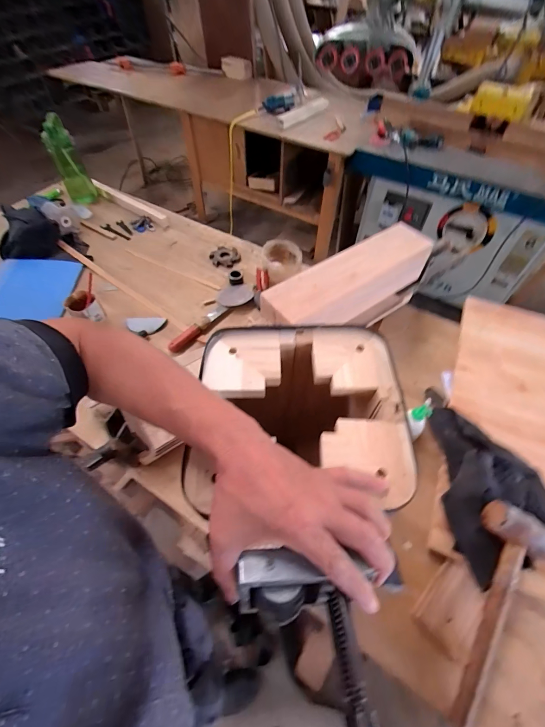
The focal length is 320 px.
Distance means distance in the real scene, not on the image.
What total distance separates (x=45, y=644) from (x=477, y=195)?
74.28 inches

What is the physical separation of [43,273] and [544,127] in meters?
2.21

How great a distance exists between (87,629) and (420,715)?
1328 millimetres

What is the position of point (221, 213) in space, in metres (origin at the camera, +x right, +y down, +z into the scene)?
(-0.363, -1.072, 2.290)

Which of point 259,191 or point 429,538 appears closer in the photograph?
point 429,538

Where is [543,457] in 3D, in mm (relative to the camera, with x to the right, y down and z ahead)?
(571, 199, 674)

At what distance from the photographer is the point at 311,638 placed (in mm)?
1053

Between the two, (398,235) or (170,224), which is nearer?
(398,235)

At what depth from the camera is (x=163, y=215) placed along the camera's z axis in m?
1.14

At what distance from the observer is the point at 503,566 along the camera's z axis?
1.767 feet

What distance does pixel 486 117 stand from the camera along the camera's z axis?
1.52 meters

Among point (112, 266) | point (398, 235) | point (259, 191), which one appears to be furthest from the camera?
point (259, 191)

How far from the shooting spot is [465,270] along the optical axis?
169.0cm

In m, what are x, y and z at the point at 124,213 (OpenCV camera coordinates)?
(-0.532, -0.537, 1.151)

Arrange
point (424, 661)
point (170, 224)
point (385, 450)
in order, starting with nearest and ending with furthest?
point (385, 450), point (424, 661), point (170, 224)

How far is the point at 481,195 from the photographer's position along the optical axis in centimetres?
144.0

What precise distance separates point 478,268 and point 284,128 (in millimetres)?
1237

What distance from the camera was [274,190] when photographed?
196.7cm

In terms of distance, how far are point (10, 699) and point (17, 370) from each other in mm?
209

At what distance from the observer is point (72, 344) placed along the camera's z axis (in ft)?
1.05

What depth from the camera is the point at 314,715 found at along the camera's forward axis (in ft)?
3.35

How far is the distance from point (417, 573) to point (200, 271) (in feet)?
3.13

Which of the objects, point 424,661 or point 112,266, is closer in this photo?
point 424,661
